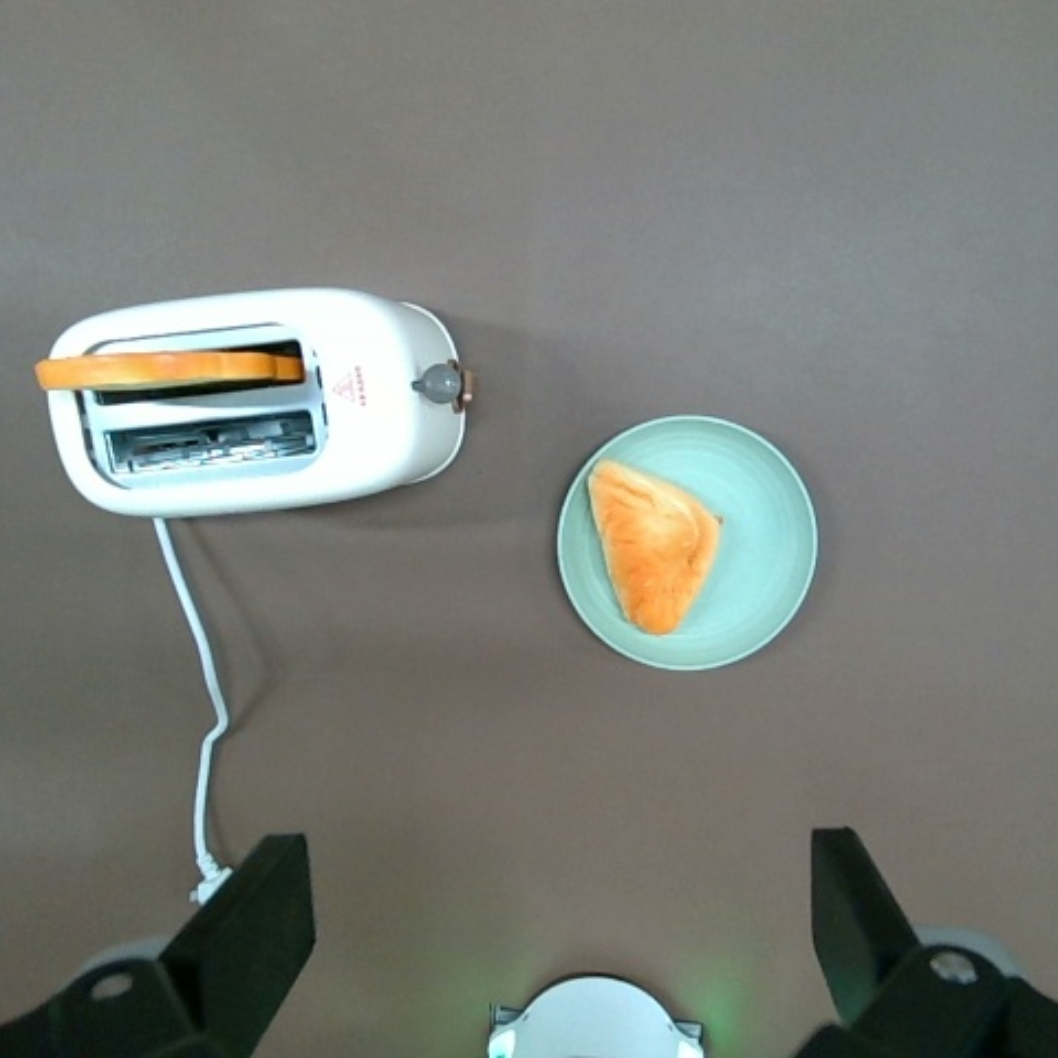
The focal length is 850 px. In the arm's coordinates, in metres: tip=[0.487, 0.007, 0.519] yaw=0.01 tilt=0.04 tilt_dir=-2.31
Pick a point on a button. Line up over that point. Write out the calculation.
Button: at (439, 382)
Spot straight below the gripper: (631, 499)
Gap right in the picture ≈ -0.114 m
Gap up in the picture ≈ 0.086 m
Picture right, in the arm's axes = (cos(yaw), sin(yaw)) = (cos(0.01), sin(0.01)) = (1.000, 0.010)
Picture up, in the arm's axes = (-sin(yaw), cos(yaw)) = (-0.010, 1.000)
Move = gap right · picture right + gap up · picture up = -0.114 · (1.000, 0.010) + 0.086 · (-0.010, 1.000) = (-0.115, 0.085) m
Target = tip + move = (0.487, 0.007) + (-0.115, 0.085) = (0.372, 0.092) m
Distance to move = √((-0.115)² + 0.085²) = 0.143 m
Lined up before the move (within 0.02 m)? 0.143 ≥ 0.02, so no
